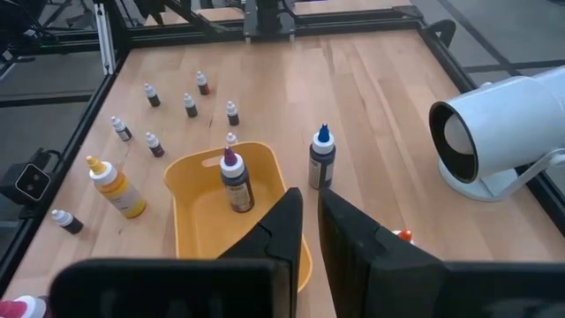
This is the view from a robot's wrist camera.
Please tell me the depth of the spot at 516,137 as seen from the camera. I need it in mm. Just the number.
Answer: 307
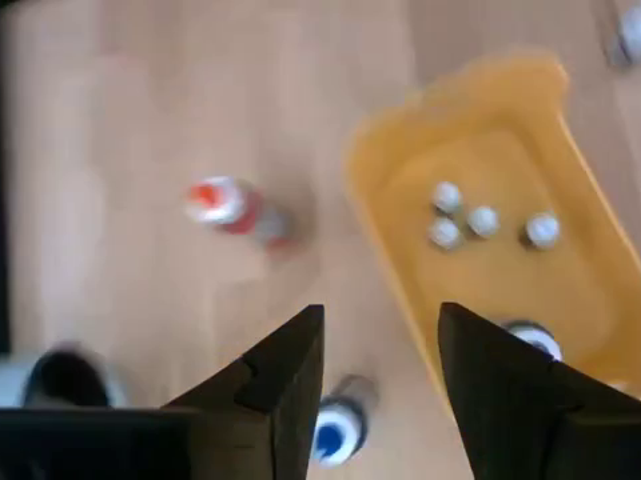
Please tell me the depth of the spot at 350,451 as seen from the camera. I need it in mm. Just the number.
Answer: 226
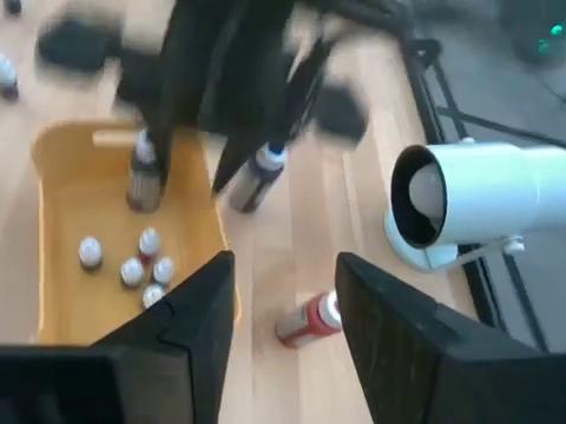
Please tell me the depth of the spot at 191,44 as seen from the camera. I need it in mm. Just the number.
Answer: 193
